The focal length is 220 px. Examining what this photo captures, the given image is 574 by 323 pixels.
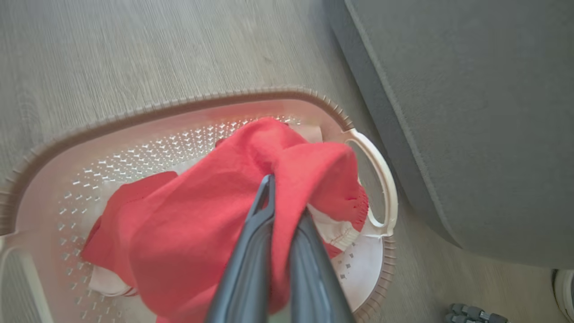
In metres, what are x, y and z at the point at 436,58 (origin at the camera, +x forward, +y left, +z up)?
(0.235, -0.164, 0.105)

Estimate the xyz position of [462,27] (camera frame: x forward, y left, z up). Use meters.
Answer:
(0.206, -0.172, 0.124)

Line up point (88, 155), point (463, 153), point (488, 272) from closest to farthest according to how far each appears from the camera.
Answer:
point (88, 155) → point (463, 153) → point (488, 272)

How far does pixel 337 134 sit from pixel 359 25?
17.9cm

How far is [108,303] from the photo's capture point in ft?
0.68

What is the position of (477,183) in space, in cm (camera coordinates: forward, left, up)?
(24.2, -21.7, -3.2)

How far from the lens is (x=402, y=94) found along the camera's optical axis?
0.28 meters

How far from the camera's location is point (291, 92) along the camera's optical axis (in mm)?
203

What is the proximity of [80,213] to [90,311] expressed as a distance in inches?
3.48

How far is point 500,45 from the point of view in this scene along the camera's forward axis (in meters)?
0.19

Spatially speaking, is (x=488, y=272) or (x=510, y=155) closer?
(x=510, y=155)

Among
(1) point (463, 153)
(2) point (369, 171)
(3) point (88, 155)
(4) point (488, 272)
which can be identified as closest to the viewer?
(3) point (88, 155)

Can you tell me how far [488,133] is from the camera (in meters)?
0.22

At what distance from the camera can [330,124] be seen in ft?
0.76

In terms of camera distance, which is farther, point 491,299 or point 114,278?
point 491,299

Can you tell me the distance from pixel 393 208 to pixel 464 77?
15.3cm

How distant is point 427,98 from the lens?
0.843 feet

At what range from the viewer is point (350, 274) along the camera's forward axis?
24.5cm

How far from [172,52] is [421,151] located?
399mm

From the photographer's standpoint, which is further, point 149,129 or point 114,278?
point 114,278

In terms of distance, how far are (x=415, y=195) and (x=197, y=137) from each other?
0.32m

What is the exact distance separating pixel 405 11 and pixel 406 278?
17.11 inches

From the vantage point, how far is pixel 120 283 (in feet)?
0.68
